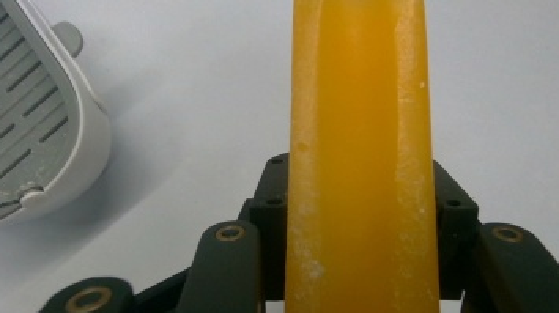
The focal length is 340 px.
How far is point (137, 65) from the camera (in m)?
0.216
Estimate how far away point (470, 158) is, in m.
0.226
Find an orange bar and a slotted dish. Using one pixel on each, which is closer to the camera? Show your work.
Orange bar: pixel (359, 195), depth ≈ 7.4 cm
Slotted dish: pixel (41, 134), depth ≈ 16.4 cm
Depths: 7.4 < 16.4
Closer to the camera: orange bar
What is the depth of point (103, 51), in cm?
21.5
